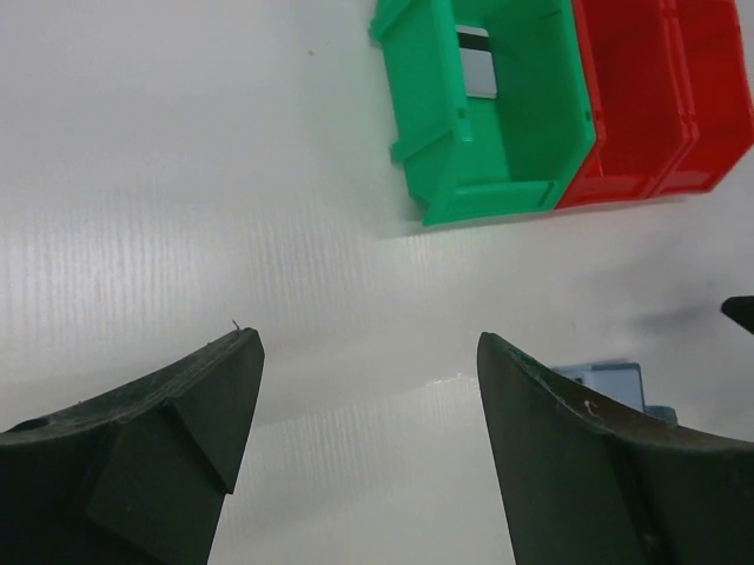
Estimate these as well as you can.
Operator: To get my fingers lined up with the green bin at 480,158, which way and how far do I move sideways? Report lengths in mm.
Robot: It comes to 79 mm right.
Operator: what's the forward distance to the green bin at 480,158 from the fingertips along the gripper's axis
Report lengths in mm.
Robot: Still 227 mm.
